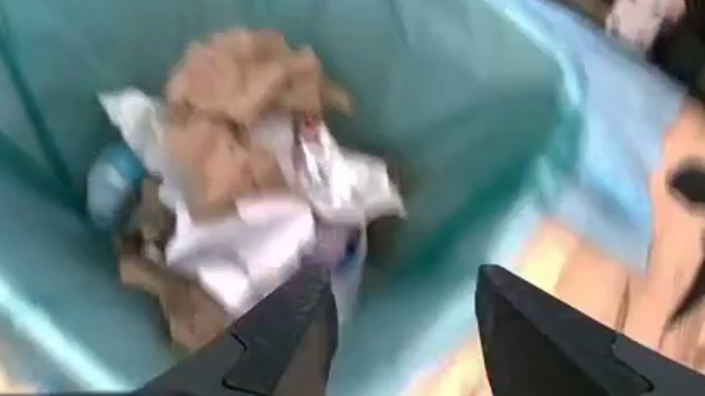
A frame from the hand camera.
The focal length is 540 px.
How far ahead, along the approach direction, is the teal bag seen at [22, 77] from the gripper fingers?
157 millimeters
left or right of the jaws: the teal bag seen at [22, 77]
left
